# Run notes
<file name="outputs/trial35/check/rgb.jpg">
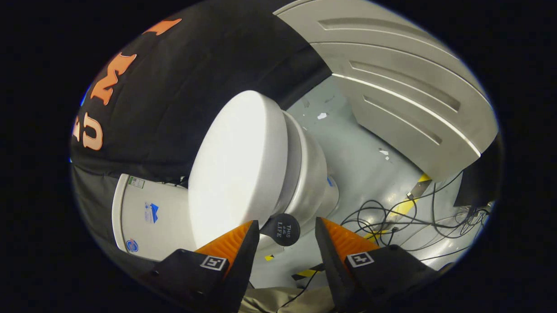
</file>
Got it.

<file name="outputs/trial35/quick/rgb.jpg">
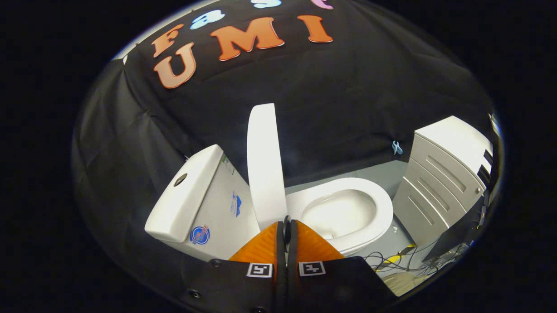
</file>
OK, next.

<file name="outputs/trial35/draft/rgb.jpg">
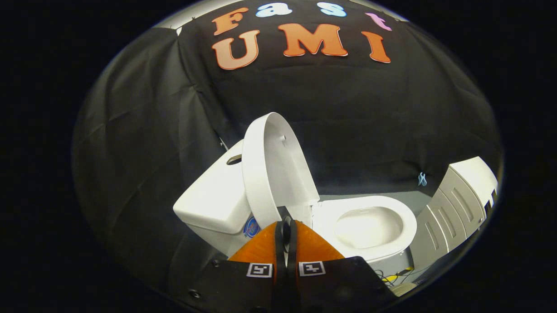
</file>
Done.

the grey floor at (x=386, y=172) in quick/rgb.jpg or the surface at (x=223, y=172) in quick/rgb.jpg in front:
The surface at (x=223, y=172) in quick/rgb.jpg
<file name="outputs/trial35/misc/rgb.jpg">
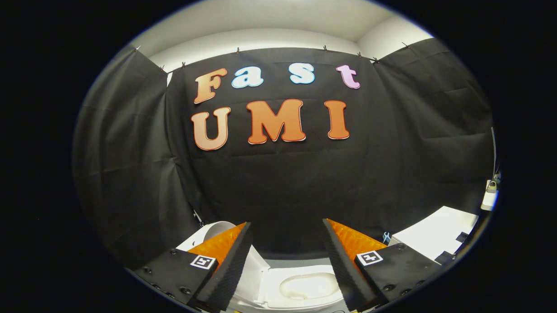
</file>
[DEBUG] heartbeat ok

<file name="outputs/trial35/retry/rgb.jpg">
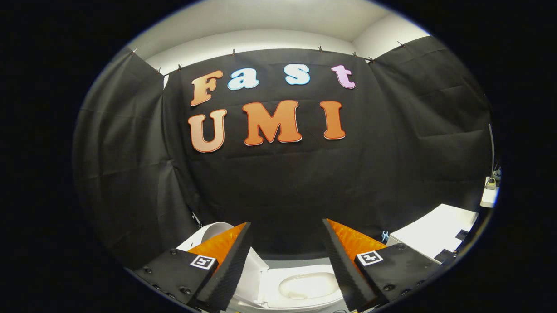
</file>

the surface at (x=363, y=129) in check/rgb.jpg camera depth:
59.9 centimeters
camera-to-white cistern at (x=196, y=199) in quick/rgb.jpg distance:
25.7 centimeters
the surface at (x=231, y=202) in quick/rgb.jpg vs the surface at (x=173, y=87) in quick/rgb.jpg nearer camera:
The surface at (x=231, y=202) in quick/rgb.jpg
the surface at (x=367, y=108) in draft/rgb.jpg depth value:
75.4 centimeters
